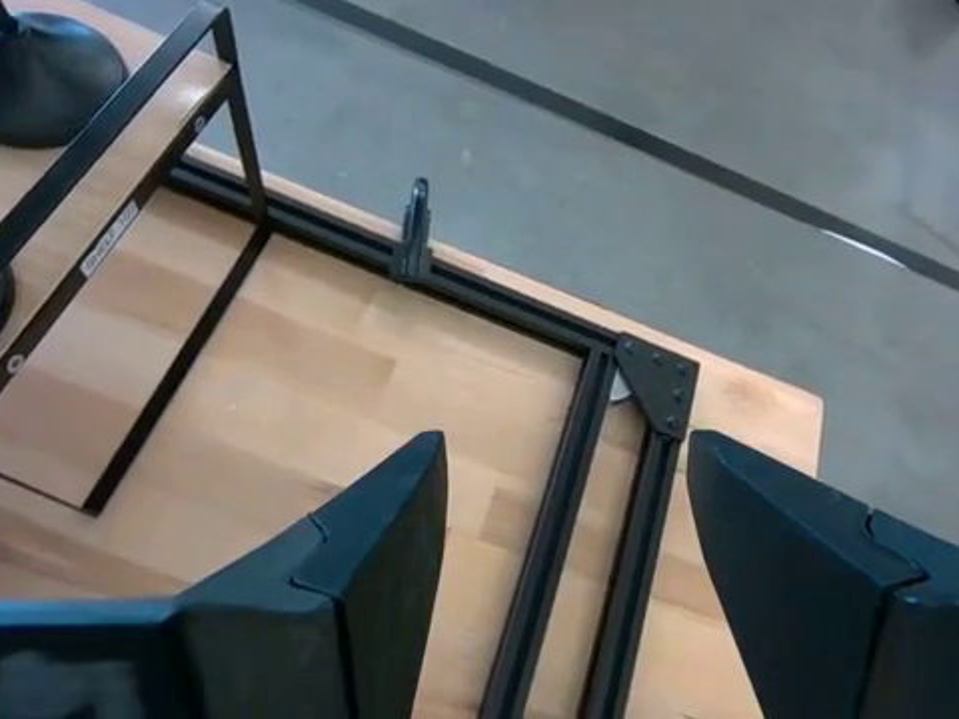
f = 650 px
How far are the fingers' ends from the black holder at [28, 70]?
28.6 centimetres.
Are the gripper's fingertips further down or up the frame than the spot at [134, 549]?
Up.
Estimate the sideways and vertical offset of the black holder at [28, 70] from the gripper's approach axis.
20.7 centimetres left, 7.3 centimetres up.
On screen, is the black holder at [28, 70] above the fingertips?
Yes.
